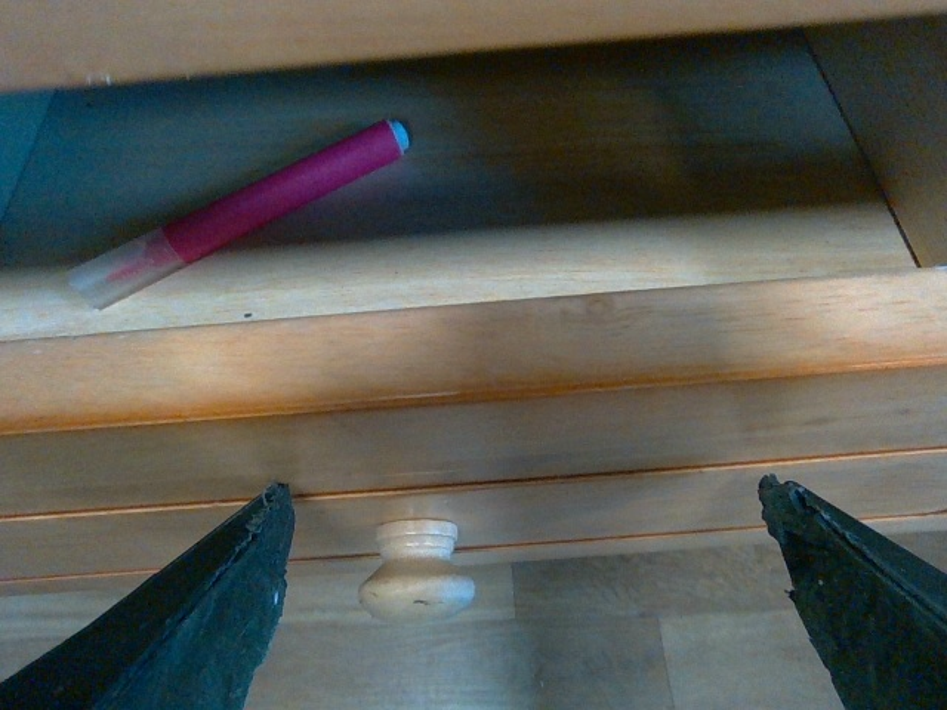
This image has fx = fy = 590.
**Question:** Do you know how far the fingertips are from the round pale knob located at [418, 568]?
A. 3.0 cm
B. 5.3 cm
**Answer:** A

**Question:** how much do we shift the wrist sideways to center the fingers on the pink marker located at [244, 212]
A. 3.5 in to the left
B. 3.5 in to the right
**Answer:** A

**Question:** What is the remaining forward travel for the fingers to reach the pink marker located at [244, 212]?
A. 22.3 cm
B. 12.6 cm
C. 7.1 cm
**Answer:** B

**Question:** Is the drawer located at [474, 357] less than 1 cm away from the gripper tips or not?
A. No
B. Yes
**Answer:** A

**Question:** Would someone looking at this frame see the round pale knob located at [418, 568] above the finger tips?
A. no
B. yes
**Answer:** A

